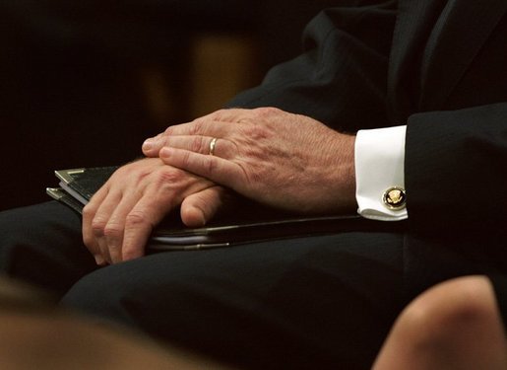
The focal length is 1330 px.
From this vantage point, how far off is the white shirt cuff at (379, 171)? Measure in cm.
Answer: 104.9cm
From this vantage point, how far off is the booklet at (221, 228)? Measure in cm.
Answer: 100.9cm
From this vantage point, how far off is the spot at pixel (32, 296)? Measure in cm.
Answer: 59.6cm
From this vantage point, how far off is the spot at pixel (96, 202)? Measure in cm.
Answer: 108.6cm
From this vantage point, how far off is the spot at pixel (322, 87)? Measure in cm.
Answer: 124.6cm
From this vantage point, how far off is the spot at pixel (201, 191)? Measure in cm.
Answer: 105.7cm
